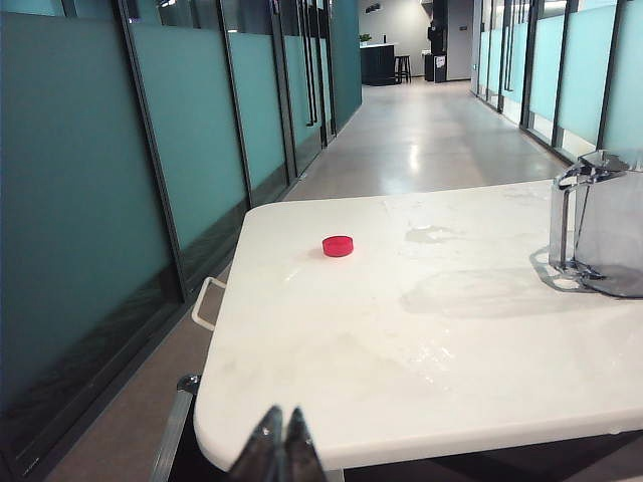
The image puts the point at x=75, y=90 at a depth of 1.46 m.
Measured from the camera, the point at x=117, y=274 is 1.62 m away.
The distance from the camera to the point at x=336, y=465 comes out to 0.25 m.
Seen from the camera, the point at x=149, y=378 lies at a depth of 1.61 m.
